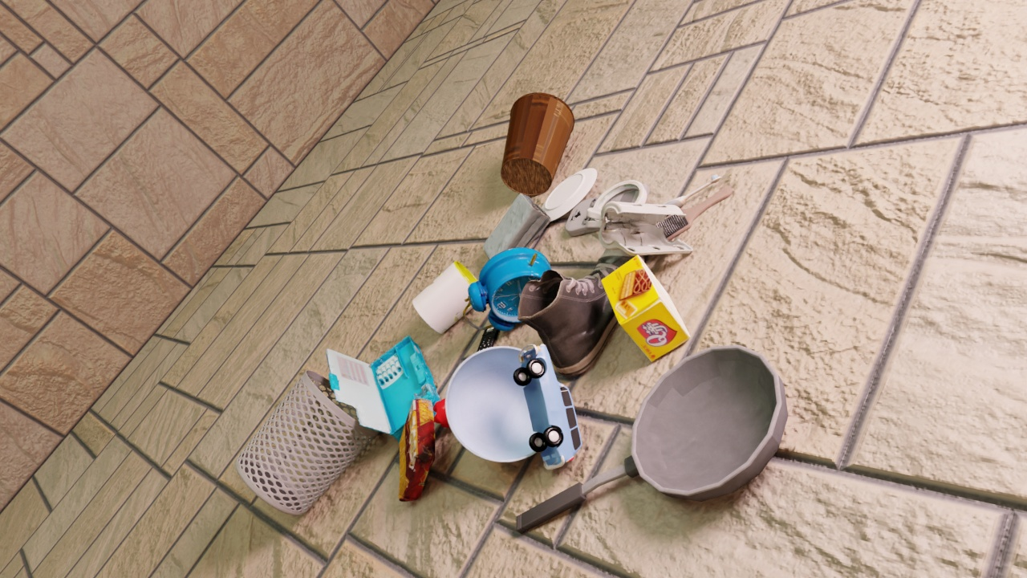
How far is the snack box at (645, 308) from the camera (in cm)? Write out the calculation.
Edge pixels: (614, 270), (672, 351)
Real size ≈ 12.7 cm
Size in the image = sqrt((672 - 614)^2 + (351 - 270)^2) = 100 px
Focal length ≈ 740 px
Distance = focal length * real size / size in the image = 740 * 12.7 / 100 = 94.0 cm
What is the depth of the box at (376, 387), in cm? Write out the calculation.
Edge pixels: (329, 387), (436, 387)
Real size ≈ 17.8 cm
Size in the image = 436 - 329 = 107 px
Distance = focal length * real size / size in the image = 740 * 17.8 / 107 = 123.1 cm
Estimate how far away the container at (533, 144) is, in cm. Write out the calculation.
Edge pixels: (550, 94), (517, 192)
Real size ≈ 20.3 cm
Size in the image = sqrt((550 - 517)^2 + (192 - 94)^2) = 103 px
Distance = focal length * real size / size in the image = 740 * 20.3 / 103 = 145.8 cm
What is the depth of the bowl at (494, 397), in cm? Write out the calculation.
Edge pixels: (497, 345), (497, 462)
Real size ≈ 15.4 cm
Size in the image = 462 - 345 = 117 px
Distance = focal length * real size / size in the image = 740 * 15.4 / 117 = 97.4 cm
